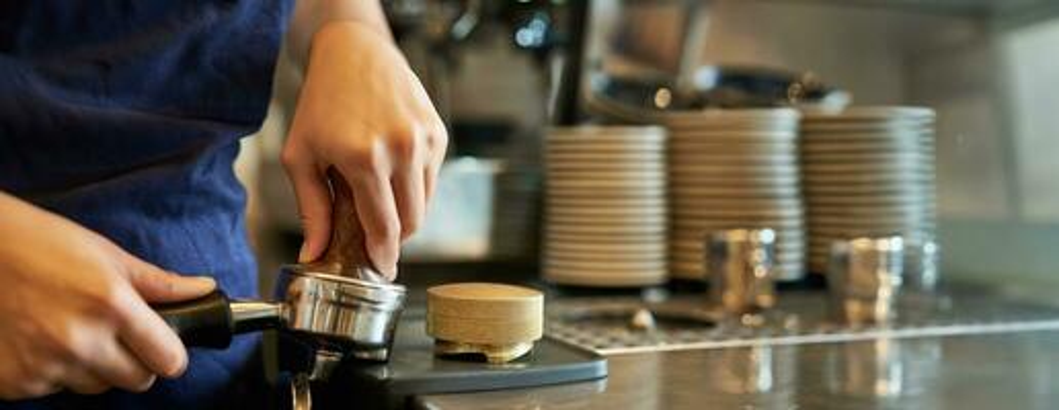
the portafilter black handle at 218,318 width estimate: 3.1 cm
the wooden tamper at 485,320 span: 6.9 cm
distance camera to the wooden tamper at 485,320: 103.8 cm
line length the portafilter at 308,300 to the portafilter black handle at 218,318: 5.3 cm
